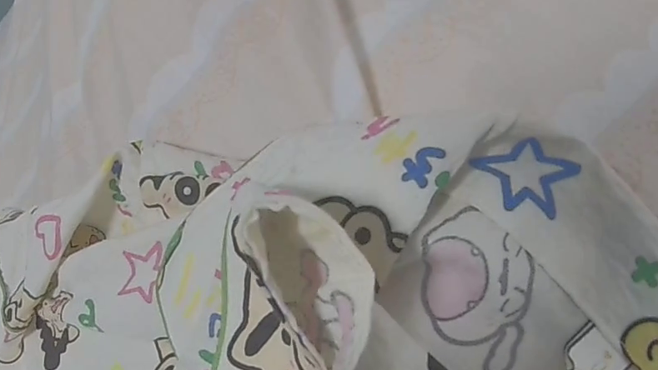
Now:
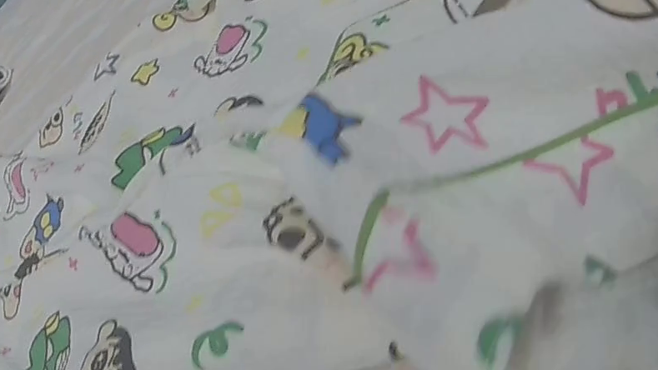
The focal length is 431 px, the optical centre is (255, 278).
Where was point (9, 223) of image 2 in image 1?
out of view
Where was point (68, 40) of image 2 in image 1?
out of view
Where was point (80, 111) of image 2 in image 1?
out of view
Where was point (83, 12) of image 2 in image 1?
out of view
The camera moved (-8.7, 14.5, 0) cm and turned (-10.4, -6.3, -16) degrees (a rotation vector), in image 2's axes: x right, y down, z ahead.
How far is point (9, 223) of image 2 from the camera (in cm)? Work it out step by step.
Match in image 1: out of view, so can't triangulate
Estimated depth ≈ 32.6 cm
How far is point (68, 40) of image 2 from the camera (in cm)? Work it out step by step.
Match in image 1: out of view, so can't triangulate
Estimated depth ≈ 44.5 cm
